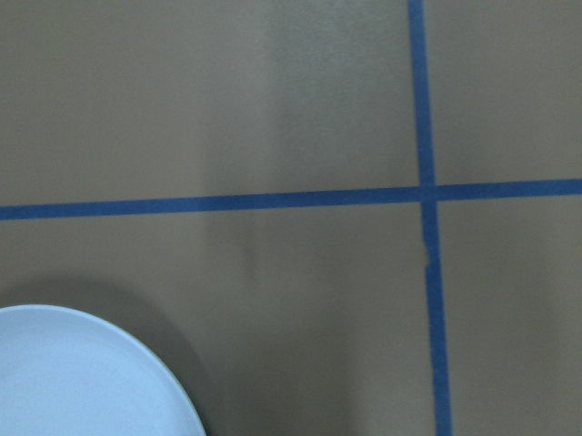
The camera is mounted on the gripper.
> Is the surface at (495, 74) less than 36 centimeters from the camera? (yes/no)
Yes.
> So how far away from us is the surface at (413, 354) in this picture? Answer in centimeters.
The camera is 26.1 centimeters from the surface at (413, 354).
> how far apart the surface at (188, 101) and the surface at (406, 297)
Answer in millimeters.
Just about 195 millimeters.
